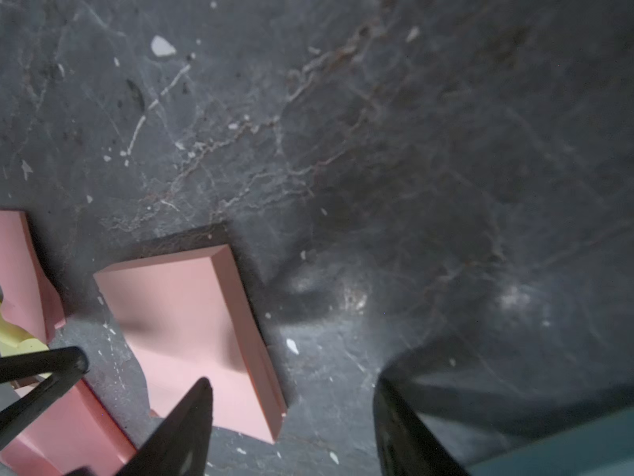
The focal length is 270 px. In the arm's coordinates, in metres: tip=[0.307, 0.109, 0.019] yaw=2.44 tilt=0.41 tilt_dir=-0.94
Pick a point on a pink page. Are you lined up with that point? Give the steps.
Pink page: at (31, 306)
Where the gripper would land: (312, 359)
Offset right in the image ≈ -0.190 m
Offset up in the image ≈ -0.020 m (measured parallel to the ground, though from here the point appears above the landing spot)
Image right, in the arm's axes = (cos(yaw), sin(yaw)) = (cos(2.44), sin(2.44)) = (-0.764, 0.645)
Image up, in the arm's axes = (-sin(yaw), cos(yaw)) = (-0.645, -0.764)
Move = offset right · image right + offset up · image up = -0.190 · (-0.764, 0.645) + (-0.020) · (-0.645, -0.764) = (0.158, -0.107) m
Goal = tip + move = (0.307, 0.109) + (0.158, -0.107) = (0.465, 0.002) m
Length of the move = √(0.158² + (-0.107)²) = 0.191 m
Lined up (within 0.02 m)? 0.191 ≥ 0.02, so no
